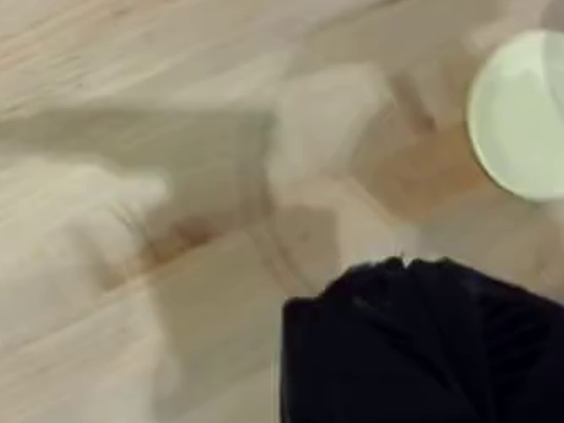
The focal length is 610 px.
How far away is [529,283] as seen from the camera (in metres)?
0.433

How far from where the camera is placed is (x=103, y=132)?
36.2 centimetres

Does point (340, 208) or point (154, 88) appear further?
point (340, 208)

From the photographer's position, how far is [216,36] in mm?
376

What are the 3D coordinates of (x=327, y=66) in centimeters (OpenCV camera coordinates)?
(2.9, -9.2, 39.4)

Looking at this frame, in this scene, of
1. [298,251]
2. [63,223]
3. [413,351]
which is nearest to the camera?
[413,351]

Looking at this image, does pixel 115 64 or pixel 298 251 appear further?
pixel 298 251

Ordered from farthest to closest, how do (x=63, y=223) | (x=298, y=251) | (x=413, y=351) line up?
(x=298, y=251), (x=63, y=223), (x=413, y=351)

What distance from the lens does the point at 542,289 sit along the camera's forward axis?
436 millimetres

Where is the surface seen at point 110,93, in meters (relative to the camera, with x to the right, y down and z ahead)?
(-0.102, -0.070, 0.362)

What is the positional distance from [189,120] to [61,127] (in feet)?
0.245

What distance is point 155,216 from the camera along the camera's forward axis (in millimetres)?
371

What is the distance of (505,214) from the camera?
0.427 m

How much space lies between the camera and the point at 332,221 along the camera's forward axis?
1.306ft

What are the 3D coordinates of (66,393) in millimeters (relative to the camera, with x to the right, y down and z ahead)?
(-129, 109, 362)

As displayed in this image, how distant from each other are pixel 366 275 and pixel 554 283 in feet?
1.013

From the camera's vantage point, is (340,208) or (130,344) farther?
(340,208)

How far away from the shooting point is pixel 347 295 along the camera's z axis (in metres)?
0.172

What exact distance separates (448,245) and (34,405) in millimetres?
282

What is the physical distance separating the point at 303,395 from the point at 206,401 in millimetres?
263

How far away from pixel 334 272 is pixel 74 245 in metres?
0.163

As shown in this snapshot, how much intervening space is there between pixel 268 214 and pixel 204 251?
0.153 feet

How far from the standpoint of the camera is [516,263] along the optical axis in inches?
16.93
